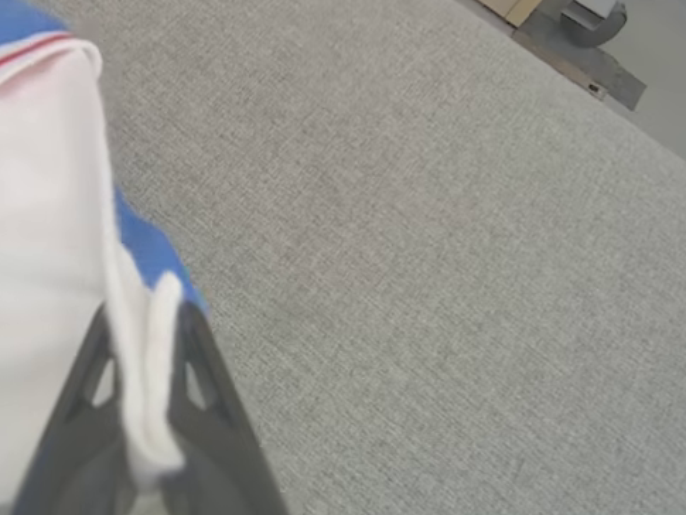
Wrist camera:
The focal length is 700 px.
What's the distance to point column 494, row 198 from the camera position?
About 292 millimetres
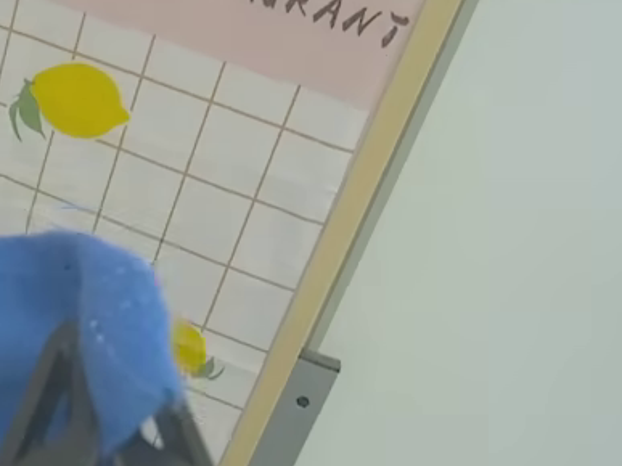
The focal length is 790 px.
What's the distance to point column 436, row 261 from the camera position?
About 734 millimetres
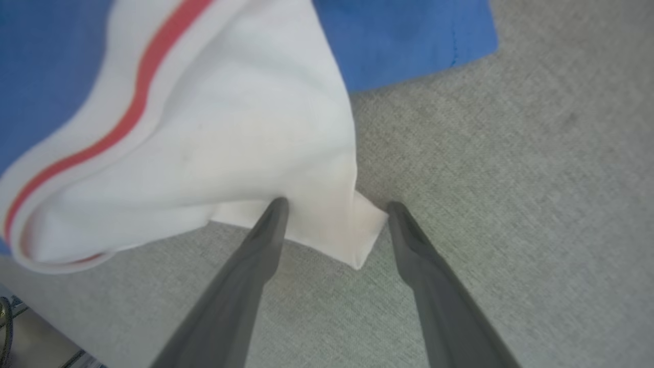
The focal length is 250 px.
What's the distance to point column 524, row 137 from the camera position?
About 95 millimetres
